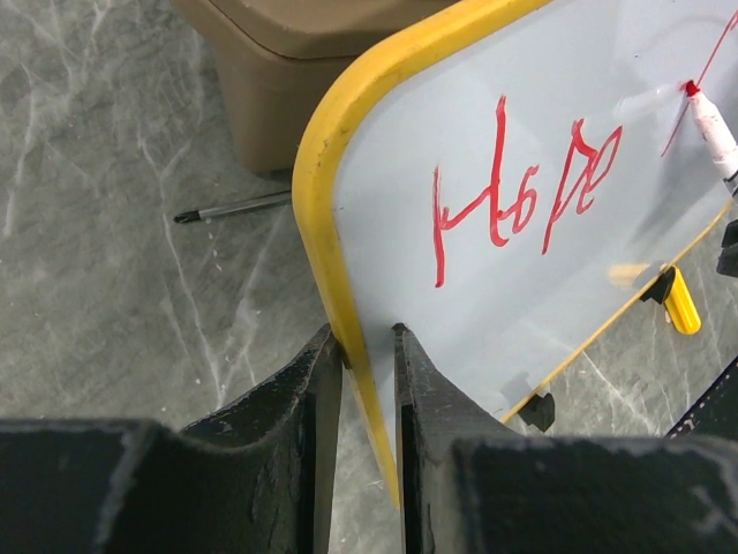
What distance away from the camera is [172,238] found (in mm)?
299

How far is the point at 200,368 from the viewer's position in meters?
0.29

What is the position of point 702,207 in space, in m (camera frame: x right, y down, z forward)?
(0.223, -0.047, 0.320)

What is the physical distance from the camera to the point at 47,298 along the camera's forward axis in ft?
0.91

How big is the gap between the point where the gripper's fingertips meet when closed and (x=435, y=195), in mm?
53

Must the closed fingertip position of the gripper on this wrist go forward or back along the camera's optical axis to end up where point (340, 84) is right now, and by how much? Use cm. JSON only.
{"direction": "back", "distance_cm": 6.6}

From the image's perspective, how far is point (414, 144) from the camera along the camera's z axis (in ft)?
0.33

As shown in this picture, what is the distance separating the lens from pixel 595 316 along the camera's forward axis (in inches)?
12.00

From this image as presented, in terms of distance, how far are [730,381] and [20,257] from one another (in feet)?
1.75

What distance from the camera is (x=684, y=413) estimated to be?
39.8cm

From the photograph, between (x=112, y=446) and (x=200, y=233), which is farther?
(x=200, y=233)

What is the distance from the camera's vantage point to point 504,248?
0.15 metres

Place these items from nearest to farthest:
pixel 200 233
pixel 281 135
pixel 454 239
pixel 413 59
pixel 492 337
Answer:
pixel 413 59 < pixel 454 239 < pixel 492 337 < pixel 281 135 < pixel 200 233

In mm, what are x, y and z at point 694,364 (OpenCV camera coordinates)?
(278, 74, 409)

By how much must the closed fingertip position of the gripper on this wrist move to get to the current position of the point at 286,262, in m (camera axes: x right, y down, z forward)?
(-0.052, -0.027, 0.169)

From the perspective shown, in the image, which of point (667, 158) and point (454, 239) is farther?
point (667, 158)

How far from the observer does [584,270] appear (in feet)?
0.74

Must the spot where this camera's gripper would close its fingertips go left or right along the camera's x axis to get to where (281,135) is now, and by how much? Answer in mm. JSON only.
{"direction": "left", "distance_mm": 46}

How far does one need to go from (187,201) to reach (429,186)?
9.08 inches

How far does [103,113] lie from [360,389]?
0.25 metres

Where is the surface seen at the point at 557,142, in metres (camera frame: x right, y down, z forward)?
(0.052, -0.037, 0.135)

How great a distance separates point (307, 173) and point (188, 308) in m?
0.23

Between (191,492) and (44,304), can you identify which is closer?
(191,492)

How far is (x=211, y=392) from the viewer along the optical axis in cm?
29.4

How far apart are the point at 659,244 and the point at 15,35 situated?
0.40 metres

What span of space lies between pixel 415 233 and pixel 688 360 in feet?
1.30

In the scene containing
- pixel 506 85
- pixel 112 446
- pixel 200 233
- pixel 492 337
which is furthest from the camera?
pixel 200 233
